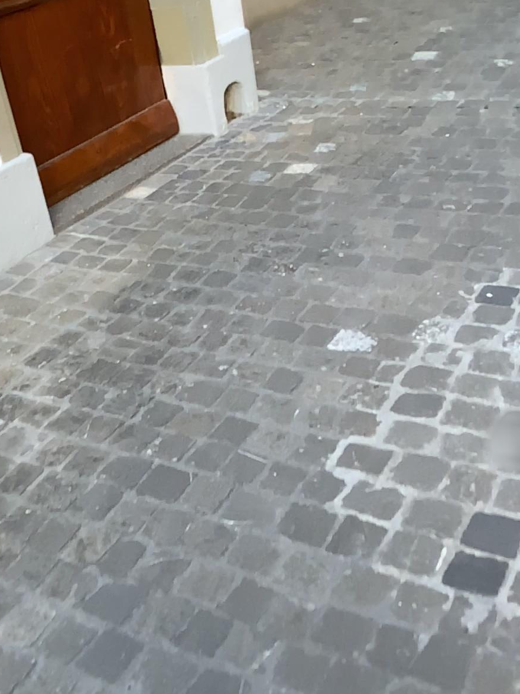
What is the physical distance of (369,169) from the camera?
3.38 m

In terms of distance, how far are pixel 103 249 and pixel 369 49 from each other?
2.32m

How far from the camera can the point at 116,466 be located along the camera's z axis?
208 centimetres

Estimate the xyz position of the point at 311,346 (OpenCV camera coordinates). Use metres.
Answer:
(0.13, 0.00, 2.39)

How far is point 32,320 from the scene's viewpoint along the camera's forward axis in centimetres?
273

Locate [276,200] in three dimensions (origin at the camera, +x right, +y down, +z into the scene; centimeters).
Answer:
(6, -51, 325)

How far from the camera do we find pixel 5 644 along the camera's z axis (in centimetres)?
166

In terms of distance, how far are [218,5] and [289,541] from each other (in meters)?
2.76

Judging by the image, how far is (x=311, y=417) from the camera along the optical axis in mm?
2133

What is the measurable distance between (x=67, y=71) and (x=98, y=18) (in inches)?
11.2

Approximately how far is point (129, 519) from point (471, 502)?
675 mm

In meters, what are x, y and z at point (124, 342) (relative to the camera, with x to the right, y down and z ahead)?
(-0.37, -0.01, 2.55)

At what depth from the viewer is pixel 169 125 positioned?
4.00 meters

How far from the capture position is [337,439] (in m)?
2.05

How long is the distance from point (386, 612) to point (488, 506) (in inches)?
12.9

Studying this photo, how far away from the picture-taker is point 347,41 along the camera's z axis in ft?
16.4

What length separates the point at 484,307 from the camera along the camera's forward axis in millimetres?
2445
